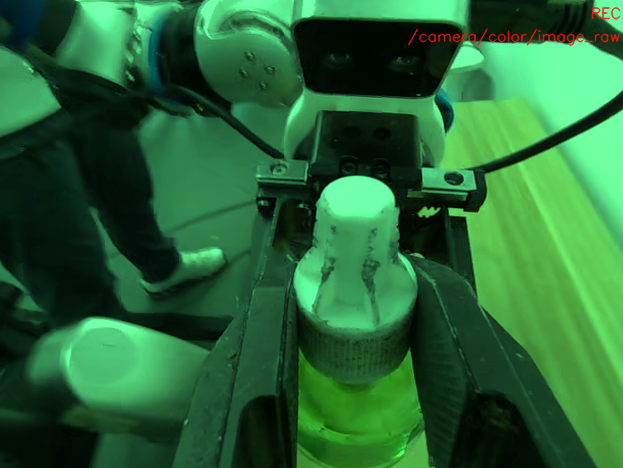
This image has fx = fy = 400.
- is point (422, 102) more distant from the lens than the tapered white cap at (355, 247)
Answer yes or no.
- Yes
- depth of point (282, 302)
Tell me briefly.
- 7.5 cm or so.
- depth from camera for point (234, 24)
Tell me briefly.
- Roughly 20.2 cm from the viewpoint.
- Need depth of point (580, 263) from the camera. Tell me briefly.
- Approximately 34.8 cm.
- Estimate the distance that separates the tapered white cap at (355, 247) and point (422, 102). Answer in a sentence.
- My estimate is 8.2 cm.
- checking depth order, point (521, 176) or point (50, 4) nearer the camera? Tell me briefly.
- Point (50, 4).
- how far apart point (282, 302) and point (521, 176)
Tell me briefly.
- approx 45.7 cm
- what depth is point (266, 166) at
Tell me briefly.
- Maybe 13.0 cm.
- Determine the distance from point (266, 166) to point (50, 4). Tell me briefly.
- Best guess: 19.0 cm.
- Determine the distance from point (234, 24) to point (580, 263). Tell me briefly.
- Somewhere around 34.4 cm.
